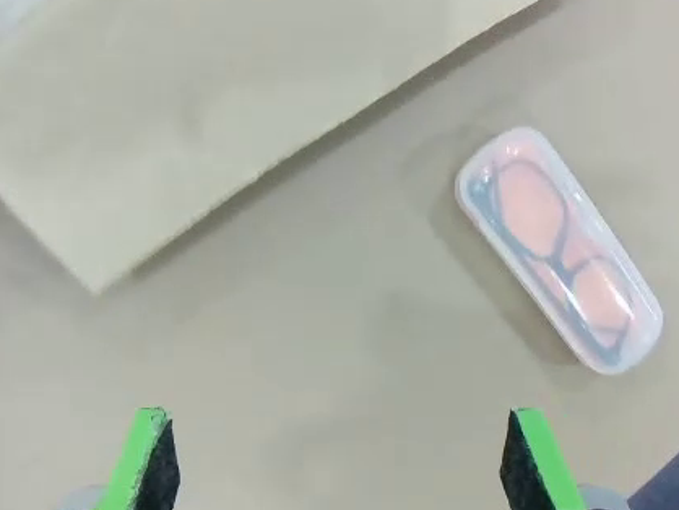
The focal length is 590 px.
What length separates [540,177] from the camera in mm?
330

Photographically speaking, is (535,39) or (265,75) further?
(535,39)

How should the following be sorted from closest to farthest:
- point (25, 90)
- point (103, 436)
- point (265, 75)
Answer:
point (25, 90) → point (265, 75) → point (103, 436)

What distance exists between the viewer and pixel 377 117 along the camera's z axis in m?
0.32

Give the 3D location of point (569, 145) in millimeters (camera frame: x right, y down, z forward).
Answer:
(139, -68, 336)

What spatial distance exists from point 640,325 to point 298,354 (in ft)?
0.73

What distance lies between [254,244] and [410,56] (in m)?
0.13

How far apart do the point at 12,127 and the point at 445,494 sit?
0.32 m

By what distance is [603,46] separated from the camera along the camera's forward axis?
0.33m

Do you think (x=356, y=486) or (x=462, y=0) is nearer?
(x=462, y=0)

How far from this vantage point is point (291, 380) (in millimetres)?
327

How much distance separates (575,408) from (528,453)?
0.27 metres

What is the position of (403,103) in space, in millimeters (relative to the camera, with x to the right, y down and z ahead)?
(35, -85, 322)

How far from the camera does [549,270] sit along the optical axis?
0.34 m

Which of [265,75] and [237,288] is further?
[237,288]

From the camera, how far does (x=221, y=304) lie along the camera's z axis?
0.32 meters

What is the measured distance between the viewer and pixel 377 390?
13.14 inches

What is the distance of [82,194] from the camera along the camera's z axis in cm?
25.0

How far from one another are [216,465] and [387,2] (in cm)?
26.8

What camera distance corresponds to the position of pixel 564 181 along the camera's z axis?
33.2 centimetres

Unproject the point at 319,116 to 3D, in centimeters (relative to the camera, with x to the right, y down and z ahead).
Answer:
(-1.0, -6.7, 28.0)

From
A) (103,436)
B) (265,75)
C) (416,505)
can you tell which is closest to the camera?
(265,75)

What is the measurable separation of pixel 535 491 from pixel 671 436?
33.7 cm
